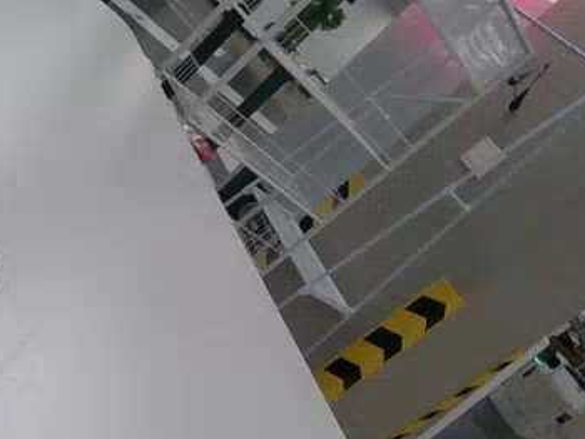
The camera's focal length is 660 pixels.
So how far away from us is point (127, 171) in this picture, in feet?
2.1 feet
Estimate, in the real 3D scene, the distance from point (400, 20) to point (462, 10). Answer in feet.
3.4 feet
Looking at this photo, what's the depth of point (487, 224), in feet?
7.7 feet
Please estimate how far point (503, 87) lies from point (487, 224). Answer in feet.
1.8 feet
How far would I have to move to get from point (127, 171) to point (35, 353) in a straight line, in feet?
1.0 feet
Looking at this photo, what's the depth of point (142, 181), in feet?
2.1 feet
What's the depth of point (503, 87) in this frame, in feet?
8.3 feet
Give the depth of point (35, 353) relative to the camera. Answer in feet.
1.1 feet
